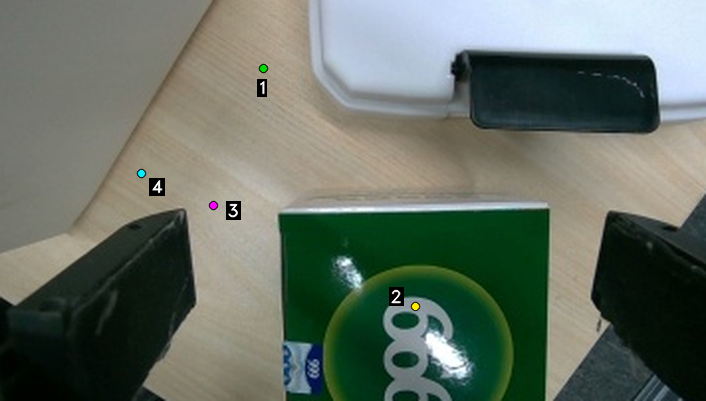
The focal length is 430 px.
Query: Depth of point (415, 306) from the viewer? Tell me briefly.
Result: It's about 123 mm away.
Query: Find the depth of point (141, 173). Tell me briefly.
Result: About 198 mm.
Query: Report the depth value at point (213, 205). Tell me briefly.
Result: Estimated at 199 mm.
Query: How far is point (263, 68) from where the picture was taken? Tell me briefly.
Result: It's roughly 193 mm from the lens.
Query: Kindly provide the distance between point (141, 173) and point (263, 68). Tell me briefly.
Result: That's roughly 74 mm.
